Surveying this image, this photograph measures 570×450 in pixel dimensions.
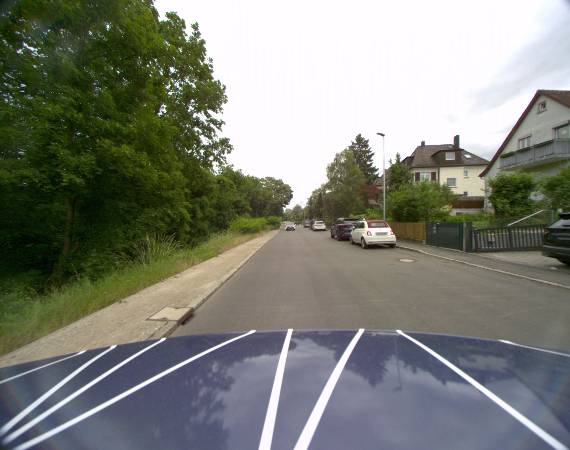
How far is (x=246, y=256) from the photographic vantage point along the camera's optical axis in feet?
33.4

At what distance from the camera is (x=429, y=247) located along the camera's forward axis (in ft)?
34.1

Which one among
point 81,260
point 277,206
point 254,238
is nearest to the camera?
point 81,260

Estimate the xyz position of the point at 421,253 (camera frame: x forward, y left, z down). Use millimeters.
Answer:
(9187, -6034, 1254)

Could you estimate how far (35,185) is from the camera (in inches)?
211

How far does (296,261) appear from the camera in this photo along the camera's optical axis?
8.92m

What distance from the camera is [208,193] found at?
23164 mm

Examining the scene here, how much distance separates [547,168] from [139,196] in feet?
82.7

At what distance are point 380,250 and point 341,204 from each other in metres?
18.3

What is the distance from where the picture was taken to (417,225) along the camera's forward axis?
494 inches

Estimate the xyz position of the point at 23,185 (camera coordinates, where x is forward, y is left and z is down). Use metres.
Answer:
(5.29, 6.32, -0.95)

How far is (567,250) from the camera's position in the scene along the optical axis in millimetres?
5104

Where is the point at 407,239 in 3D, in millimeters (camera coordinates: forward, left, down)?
(12477, -7393, 871)

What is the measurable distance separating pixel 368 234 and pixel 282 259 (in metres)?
4.60

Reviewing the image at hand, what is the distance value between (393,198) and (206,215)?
701 inches

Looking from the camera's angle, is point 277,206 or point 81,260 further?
point 277,206

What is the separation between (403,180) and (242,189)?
22.3 metres

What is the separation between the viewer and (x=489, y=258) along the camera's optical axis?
304 inches

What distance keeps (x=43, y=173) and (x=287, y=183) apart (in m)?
70.9

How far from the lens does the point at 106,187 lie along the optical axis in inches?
331

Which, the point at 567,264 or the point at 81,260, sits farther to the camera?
the point at 81,260

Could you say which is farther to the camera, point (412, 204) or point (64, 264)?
point (412, 204)

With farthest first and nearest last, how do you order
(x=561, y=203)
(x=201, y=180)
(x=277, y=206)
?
(x=277, y=206) → (x=201, y=180) → (x=561, y=203)
